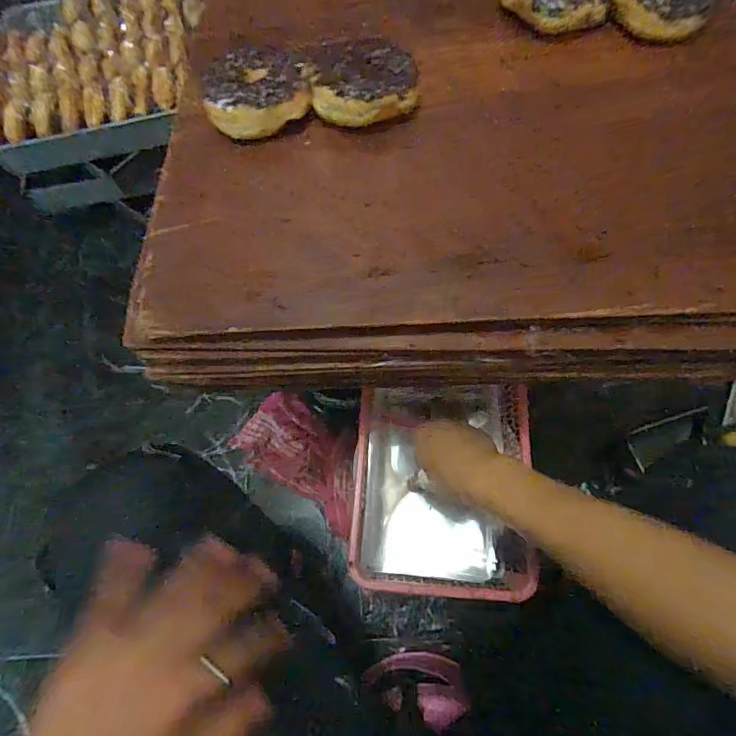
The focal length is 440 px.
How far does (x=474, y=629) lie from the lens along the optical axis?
2.057 feet

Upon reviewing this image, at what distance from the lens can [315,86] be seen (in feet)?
1.286

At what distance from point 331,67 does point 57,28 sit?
2.688 ft

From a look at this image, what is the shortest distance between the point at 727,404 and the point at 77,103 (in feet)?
3.851

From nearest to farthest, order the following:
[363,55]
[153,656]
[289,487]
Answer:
[153,656] < [363,55] < [289,487]

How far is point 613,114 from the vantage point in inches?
15.81

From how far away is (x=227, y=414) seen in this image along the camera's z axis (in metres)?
0.821

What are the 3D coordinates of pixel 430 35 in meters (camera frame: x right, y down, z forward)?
(0.065, -0.342, 0.450)

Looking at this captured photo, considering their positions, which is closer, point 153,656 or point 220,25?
point 153,656

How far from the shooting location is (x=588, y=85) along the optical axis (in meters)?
0.412

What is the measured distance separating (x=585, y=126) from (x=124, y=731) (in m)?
0.591

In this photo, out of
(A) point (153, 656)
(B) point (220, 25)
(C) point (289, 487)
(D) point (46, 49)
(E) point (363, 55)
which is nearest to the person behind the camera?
(A) point (153, 656)

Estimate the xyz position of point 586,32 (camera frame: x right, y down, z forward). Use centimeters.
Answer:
(21.4, -32.9, 42.9)

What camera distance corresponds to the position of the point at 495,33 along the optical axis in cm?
44.3

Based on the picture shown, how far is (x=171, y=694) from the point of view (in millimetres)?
304

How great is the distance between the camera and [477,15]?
0.451 metres

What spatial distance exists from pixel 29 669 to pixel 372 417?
37.4 centimetres

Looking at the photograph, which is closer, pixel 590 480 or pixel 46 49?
pixel 590 480

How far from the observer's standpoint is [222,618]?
13.41 inches

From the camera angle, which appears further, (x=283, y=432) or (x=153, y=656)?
(x=283, y=432)

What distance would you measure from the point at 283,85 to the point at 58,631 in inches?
17.63

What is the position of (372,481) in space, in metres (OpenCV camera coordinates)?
(0.005, 0.137, 0.527)
